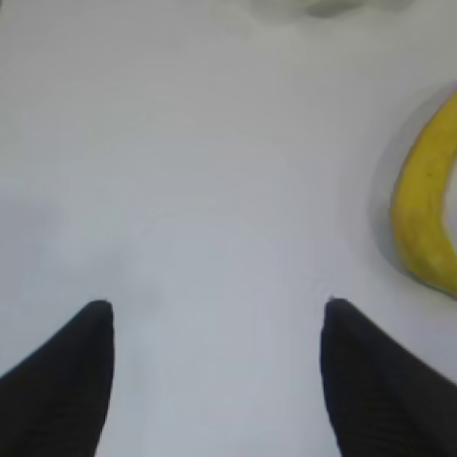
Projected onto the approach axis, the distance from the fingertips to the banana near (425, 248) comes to 8 inches.
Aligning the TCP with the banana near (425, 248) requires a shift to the right.
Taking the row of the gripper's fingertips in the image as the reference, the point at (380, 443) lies below it.
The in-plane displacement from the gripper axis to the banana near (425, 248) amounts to 6 inches to the right and 3 inches down.
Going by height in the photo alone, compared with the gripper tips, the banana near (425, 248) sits higher.
